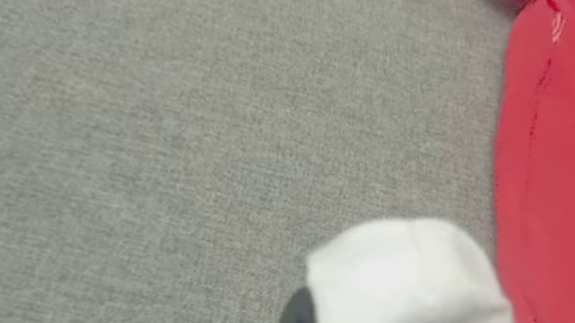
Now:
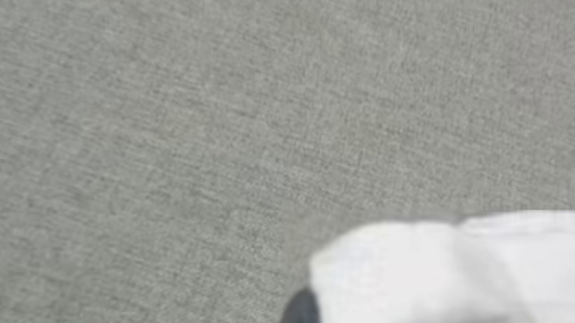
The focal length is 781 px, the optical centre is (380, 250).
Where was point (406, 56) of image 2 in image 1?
[171, 232]
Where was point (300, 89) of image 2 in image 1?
[27, 298]
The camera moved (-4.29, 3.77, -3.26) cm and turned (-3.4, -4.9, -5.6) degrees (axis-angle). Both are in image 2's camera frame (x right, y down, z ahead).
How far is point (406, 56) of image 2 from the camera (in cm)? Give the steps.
Same point in image 1: (171, 232)
Lens distortion: small
Without the rotation = (171, 232) rotated by (3.4, 4.9, 5.6) degrees = (245, 170)
Shift in x = 245 - 406 = -161 px
Pixels from centre = 245 - 380 = -135 px
Depth = (focal length * move right - pixels from centre * move ahead) / shift = (781 * (-4.29) - (-135) * (-3.26)) / (-161) = (-3350.49 - 440.1) / (-161) = -3790.59 / (-161) = 23.5 cm
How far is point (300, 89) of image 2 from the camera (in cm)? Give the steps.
Same point in image 1: (27, 298)
Lens distortion: small
Without the rotation = (27, 298) rotated by (3.4, 4.9, 5.6) degrees = (104, 221)
Shift in x = 104 - 300 = -196 px
Pixels from centre = 104 - 380 = -276 px
Depth = (focal length * move right - pixels from centre * move ahead) / shift = (781 * (-4.29) - (-276) * (-3.26)) / (-196) = (-3350.49 - 899.76) / (-196) = -4250.25 / (-196) = 21.7 cm
